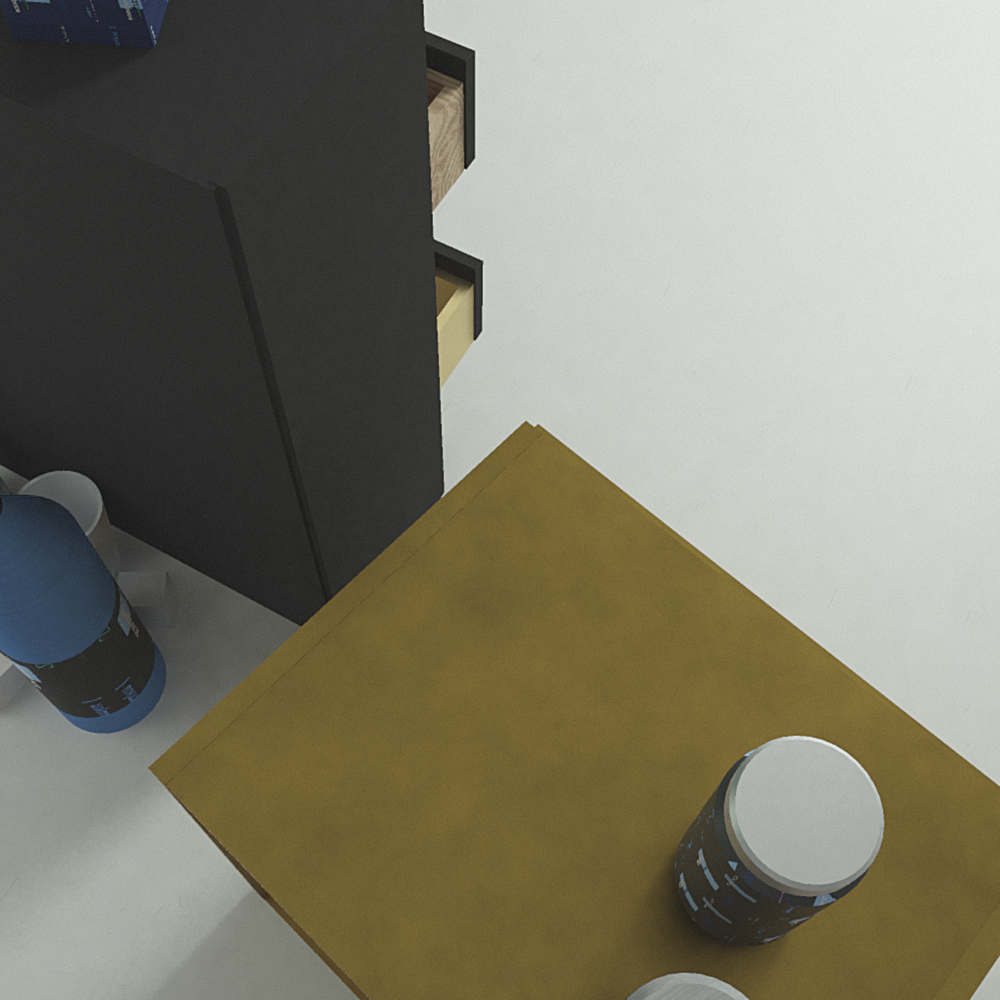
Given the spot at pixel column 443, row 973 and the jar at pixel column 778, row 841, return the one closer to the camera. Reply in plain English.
Going with the jar at pixel column 778, row 841.
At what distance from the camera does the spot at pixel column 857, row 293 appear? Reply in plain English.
That's 116.0 centimeters.
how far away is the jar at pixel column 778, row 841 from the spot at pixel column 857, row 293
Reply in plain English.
Around 81.5 centimeters, point to point.
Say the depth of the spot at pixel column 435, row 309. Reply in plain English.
Roughly 81.4 centimeters.
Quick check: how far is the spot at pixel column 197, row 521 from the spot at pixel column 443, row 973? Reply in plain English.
About 44.4 centimeters apart.
